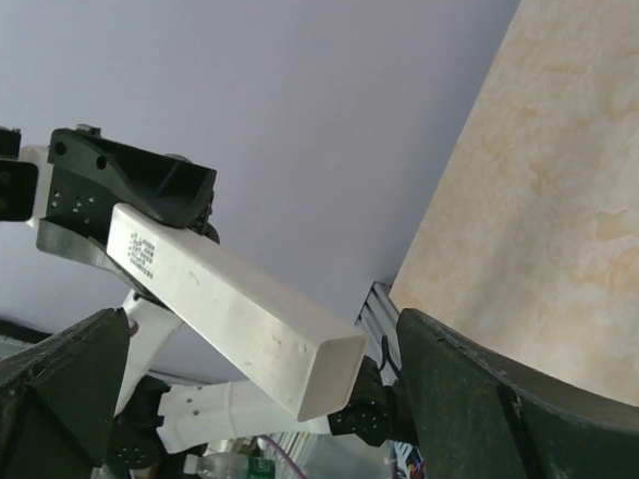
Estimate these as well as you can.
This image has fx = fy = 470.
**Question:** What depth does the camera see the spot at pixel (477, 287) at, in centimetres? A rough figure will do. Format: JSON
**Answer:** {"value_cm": 58}

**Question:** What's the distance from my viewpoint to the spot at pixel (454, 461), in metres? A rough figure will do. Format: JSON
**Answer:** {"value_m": 0.11}

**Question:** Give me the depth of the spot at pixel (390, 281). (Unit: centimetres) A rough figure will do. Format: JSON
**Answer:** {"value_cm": 86}

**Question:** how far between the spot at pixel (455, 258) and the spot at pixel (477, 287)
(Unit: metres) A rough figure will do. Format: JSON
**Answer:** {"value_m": 0.07}

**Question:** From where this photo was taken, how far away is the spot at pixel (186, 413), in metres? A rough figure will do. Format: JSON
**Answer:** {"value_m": 0.52}

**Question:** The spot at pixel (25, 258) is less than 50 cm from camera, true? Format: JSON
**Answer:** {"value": false}

